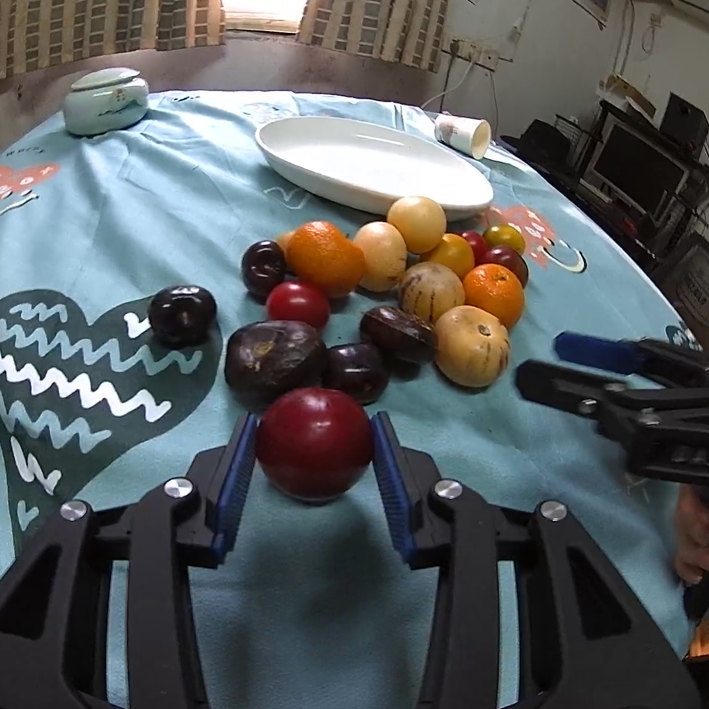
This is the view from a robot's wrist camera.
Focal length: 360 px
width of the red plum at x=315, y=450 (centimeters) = 4
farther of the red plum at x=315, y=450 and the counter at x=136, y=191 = counter
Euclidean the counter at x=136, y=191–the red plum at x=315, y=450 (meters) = 0.28
